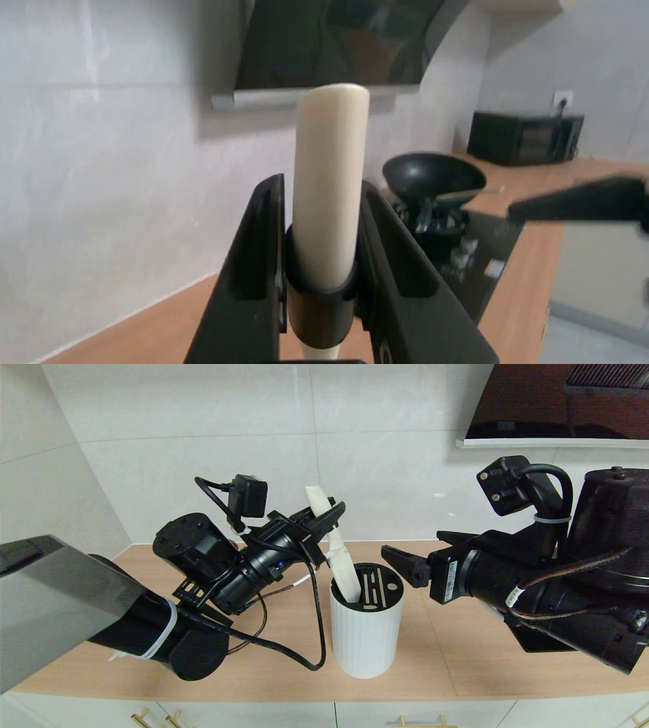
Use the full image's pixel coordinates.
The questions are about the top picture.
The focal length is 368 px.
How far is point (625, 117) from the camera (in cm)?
148.4
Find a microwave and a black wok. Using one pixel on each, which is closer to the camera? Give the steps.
Microwave: at (524, 137), depth ~ 145.6 cm
Black wok: at (432, 178), depth ~ 101.8 cm
Compare the depths: 101.8 < 145.6
Closer to the camera: black wok
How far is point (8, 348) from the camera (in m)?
0.52
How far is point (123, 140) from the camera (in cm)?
57.8
